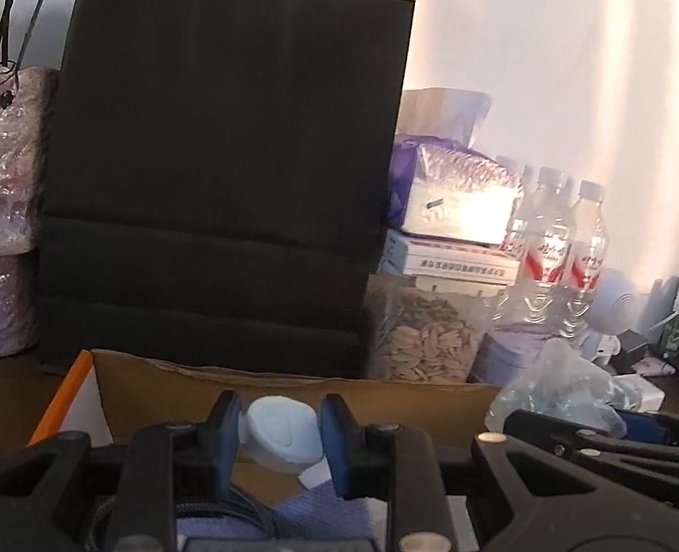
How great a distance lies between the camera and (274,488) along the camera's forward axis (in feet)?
0.94

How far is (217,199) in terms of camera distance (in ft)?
1.13

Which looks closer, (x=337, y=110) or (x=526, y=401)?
(x=526, y=401)

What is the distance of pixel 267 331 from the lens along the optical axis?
38.2 cm

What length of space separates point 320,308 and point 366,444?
0.28 m

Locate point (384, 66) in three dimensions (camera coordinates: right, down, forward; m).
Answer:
(0.035, -0.151, 0.333)

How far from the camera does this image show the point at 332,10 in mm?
319

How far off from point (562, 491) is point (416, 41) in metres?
0.46

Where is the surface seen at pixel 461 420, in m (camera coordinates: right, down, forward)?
(0.087, 0.100, 0.327)

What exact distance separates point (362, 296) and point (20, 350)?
29.5 centimetres

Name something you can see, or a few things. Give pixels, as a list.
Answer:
- open cardboard box [286,397]

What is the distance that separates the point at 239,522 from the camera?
7.62 inches

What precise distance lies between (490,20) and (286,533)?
504 millimetres

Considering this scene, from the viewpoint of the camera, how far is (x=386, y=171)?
356 millimetres

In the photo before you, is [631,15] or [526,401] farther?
[631,15]

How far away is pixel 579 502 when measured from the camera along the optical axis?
6.7 centimetres

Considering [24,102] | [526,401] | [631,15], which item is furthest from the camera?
[631,15]

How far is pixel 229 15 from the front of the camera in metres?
0.31
